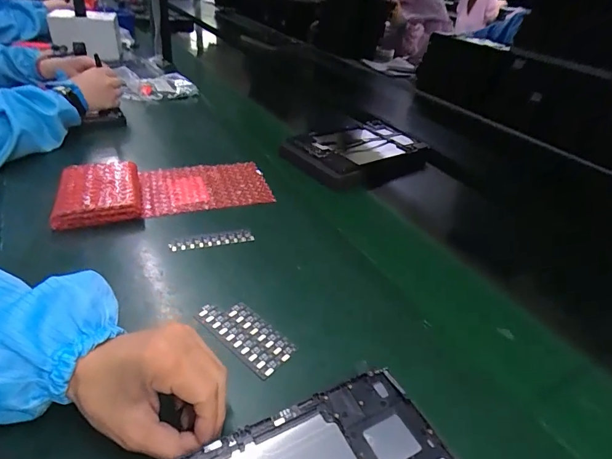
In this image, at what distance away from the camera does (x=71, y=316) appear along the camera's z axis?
271 mm

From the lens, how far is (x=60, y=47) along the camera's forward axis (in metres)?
0.991

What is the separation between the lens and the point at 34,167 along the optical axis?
2.026ft

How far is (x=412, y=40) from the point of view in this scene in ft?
6.727

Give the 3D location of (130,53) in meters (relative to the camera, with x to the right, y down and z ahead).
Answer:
(-0.517, -0.521, 1.140)

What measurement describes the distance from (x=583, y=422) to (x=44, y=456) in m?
0.420

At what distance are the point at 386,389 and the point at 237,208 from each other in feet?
1.032

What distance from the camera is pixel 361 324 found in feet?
1.441

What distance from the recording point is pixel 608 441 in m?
0.311

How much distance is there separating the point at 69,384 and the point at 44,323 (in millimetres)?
45

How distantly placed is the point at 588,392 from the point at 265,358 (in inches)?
11.74

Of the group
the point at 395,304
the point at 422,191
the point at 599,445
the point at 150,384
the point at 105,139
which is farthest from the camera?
the point at 422,191

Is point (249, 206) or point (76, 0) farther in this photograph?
point (76, 0)

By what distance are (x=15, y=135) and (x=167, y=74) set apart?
469mm

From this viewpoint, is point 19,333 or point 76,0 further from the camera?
point 76,0

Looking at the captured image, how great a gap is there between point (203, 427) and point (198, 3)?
8.374 ft

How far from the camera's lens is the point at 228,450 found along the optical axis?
0.823ft

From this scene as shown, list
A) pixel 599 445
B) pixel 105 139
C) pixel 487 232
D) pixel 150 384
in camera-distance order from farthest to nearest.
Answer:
pixel 487 232
pixel 105 139
pixel 599 445
pixel 150 384

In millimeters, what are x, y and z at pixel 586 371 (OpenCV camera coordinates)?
(273, 138, 376)

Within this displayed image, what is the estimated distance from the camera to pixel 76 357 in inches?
10.06

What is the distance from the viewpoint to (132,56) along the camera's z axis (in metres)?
1.123

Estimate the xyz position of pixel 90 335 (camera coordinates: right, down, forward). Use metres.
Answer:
(-0.150, 0.074, 0.270)

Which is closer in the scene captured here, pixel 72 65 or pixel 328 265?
pixel 328 265
